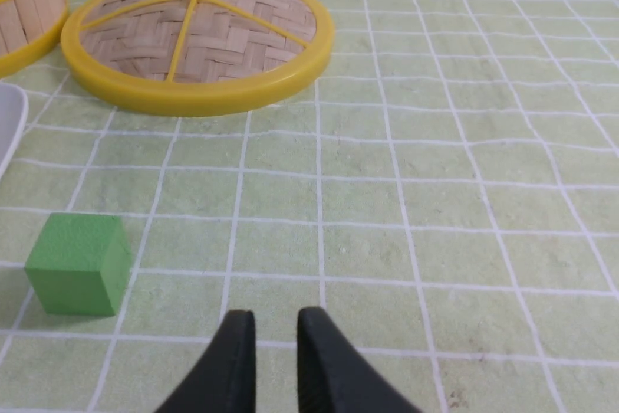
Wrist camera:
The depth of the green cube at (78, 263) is 238 mm.
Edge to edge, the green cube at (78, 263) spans 52 mm.
